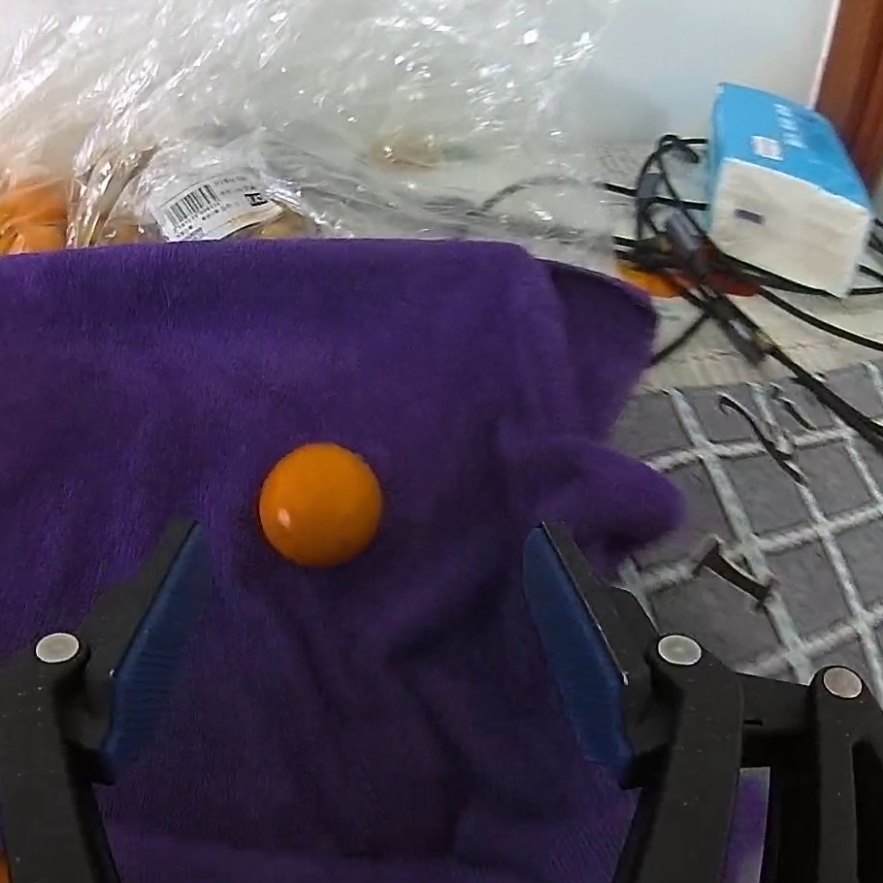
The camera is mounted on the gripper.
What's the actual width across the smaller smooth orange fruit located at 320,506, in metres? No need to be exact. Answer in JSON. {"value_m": 0.04}
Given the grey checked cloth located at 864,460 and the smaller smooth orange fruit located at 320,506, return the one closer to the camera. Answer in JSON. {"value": "smaller smooth orange fruit"}
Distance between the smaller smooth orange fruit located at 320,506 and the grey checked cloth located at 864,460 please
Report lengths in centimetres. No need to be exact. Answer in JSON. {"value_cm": 22}
